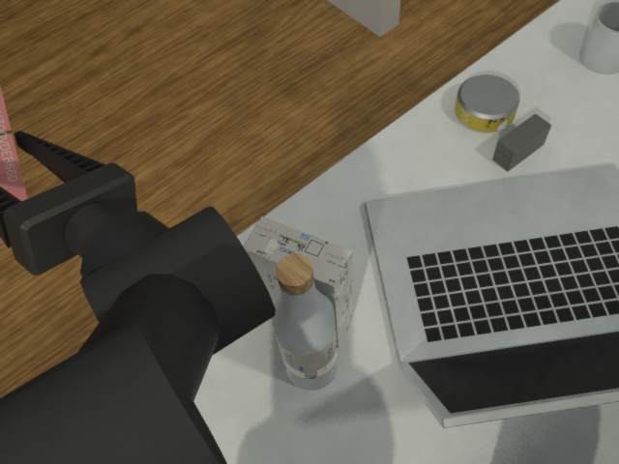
### The block @ (521, 142) closer than 50 inches to the lens? Answer in JSON.
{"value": true}

### Estimate depth: the can @ (486, 102). Answer in inches. Answer in JSON.
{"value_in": 32.8}

### Could you estimate how far the laptop @ (504, 293) is from the camera (inches)? Answer in JSON.
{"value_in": 27.8}

### Tell me if the bottle @ (305, 326) is nearer to the camera than 10 inches. Answer in JSON.
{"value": false}

### distance camera pixel (563, 361)
Answer in inches. Answer in JSON.
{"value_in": 22.7}

### In this picture, how far from the camera is pixel (47, 220) (inches)? Answer in JSON.
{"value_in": 18.5}

### depth check: pixel (56, 451) vs pixel (56, 87), which is farther
Answer in JSON.
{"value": "pixel (56, 87)"}

